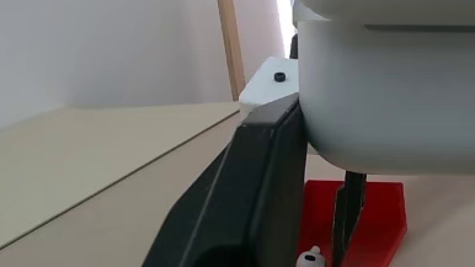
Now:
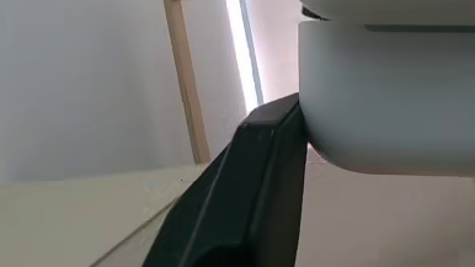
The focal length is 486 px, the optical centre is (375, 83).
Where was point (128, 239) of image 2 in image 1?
[163, 151]
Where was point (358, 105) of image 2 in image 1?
moved
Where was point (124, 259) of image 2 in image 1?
[158, 165]
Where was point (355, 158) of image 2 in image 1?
on the gripper
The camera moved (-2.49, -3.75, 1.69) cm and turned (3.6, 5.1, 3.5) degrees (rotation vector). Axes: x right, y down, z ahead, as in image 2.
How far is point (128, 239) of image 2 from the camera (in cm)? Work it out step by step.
Same point in image 1: (163, 151)
Lens distortion: small
Corrected for the turn = (163, 151) rotated by (-3.6, -5.1, -3.5) degrees = (112, 201)
Shift in y = 201 − 239 = -38 px
Pixels from centre = 201 − 83 = 118 px
Depth = (focal length × move down − pixels from centre × move ahead) / shift = (486 × (-3.75) − 118 × 1.69) / (-38) = (-1822.5 − 199.42) / (-38) = -2021.92 / (-38) = 53.2 cm
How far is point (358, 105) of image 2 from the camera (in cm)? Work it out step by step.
Same point in image 1: it moved, so can't triangulate
Estimated depth ≈ 9.0 cm
